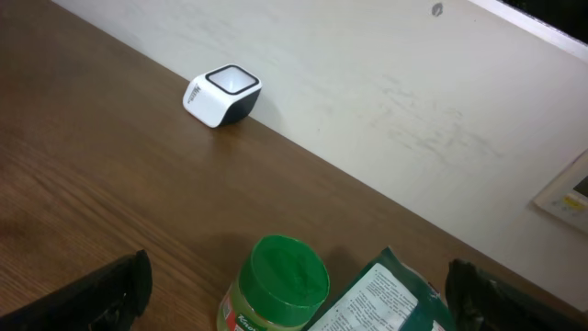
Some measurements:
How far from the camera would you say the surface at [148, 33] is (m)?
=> 0.660 m.
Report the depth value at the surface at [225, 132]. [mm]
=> 540 mm.
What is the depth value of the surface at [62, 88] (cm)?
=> 42.6 cm.
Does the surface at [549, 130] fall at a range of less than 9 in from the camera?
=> No.
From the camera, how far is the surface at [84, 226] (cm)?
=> 27.0 cm.
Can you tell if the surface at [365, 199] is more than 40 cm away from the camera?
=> Yes.
